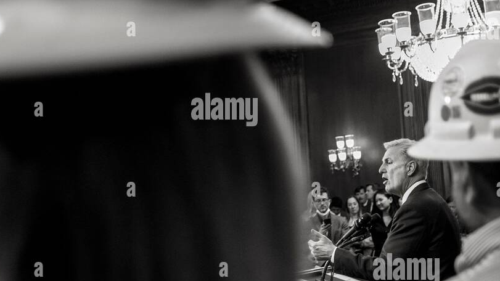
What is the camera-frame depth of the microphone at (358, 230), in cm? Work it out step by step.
Edges: (374, 213), (341, 248)
True span parallel to the image plane: about 25.1 cm
Span in pixels = sqrt((374 - 341)^2 + (248 - 213)^2) = 48 px
Focal length: about 510 px
Distance = focal length * true span / span in pixels = 510 * 25.1 / 48 = 266.7 cm
